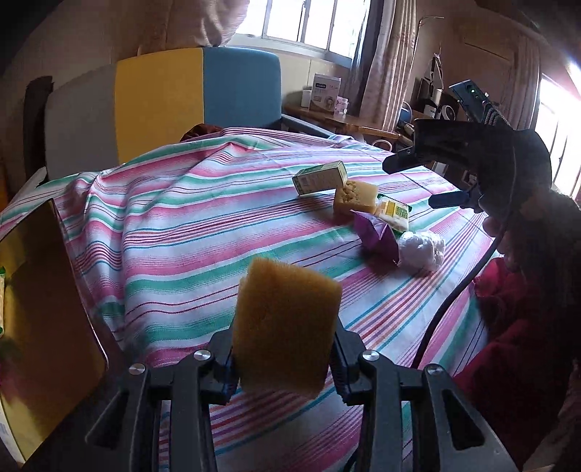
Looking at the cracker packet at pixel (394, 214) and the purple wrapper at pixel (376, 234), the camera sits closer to the purple wrapper.
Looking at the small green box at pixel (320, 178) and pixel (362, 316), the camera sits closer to pixel (362, 316).
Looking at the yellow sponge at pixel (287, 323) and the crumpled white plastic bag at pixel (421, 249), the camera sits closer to the yellow sponge.
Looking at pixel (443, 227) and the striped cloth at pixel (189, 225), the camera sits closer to the striped cloth at pixel (189, 225).
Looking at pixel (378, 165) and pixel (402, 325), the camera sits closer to pixel (402, 325).
